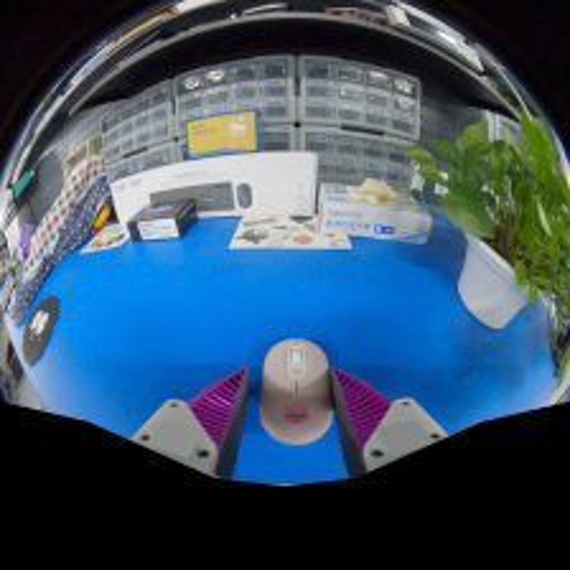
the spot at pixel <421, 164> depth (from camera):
21.8 cm
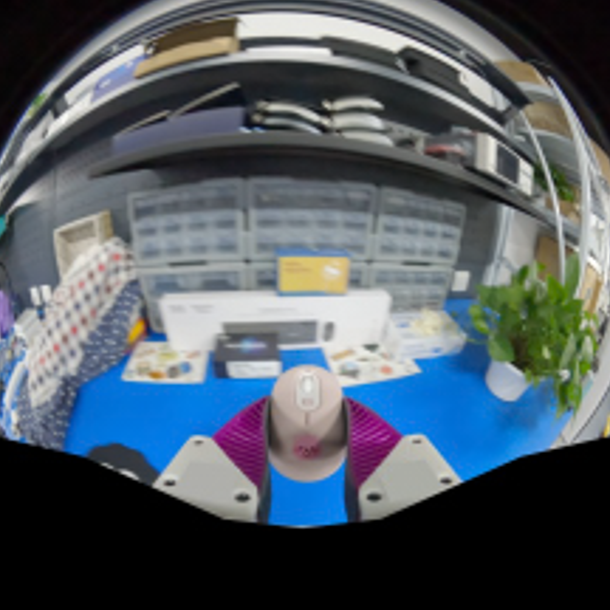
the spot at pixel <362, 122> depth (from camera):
39.6 cm
